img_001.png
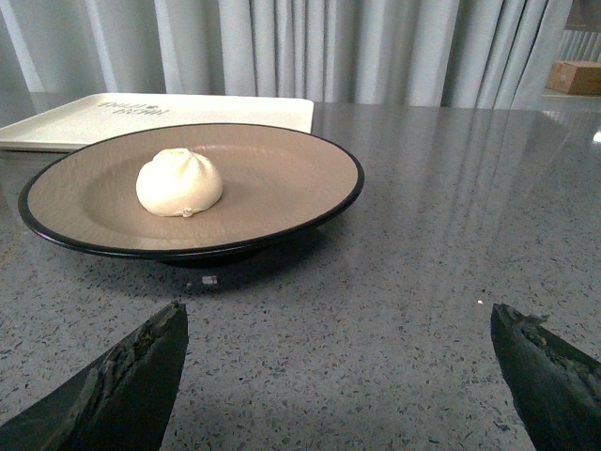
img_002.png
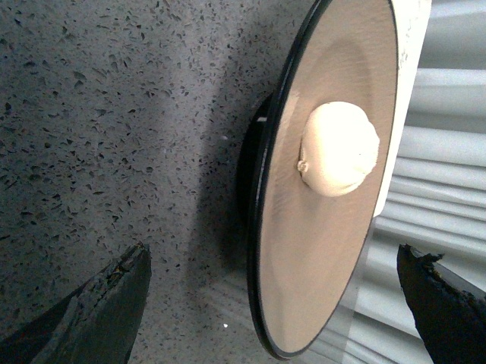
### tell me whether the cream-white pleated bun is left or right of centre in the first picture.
left

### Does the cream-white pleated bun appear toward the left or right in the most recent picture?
right

